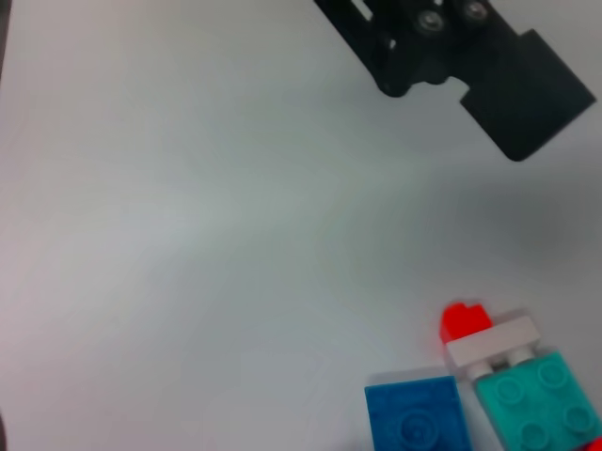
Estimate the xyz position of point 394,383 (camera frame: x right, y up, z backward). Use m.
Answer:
(0.031, -0.054, -0.200)

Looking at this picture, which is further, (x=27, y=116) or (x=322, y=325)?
(x=27, y=116)

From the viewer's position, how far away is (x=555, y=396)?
19.2 cm

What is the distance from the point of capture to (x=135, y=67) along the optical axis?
13.19 inches

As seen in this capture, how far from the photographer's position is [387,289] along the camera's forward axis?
23.4cm

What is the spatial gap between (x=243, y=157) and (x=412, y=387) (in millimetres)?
143

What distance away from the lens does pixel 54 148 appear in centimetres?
30.7

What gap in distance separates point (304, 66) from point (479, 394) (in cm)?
19.8

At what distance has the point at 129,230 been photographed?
0.885 feet

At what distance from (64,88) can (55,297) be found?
0.457ft

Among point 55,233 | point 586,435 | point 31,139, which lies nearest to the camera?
point 586,435

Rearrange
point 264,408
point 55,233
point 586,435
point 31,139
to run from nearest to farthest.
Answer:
point 586,435 → point 264,408 → point 55,233 → point 31,139

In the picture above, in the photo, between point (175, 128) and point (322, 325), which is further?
point (175, 128)

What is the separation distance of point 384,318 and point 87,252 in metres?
0.141

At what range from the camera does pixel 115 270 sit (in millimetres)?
258

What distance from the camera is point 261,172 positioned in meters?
0.278

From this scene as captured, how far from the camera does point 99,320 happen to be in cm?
24.5

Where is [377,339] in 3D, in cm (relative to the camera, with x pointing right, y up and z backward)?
(2.8, -4.3, -22.3)

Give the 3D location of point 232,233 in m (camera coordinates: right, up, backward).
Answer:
(-0.034, -0.002, -0.260)

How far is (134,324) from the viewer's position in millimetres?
241

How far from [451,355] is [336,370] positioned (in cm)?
4.4

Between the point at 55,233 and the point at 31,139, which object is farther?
the point at 31,139
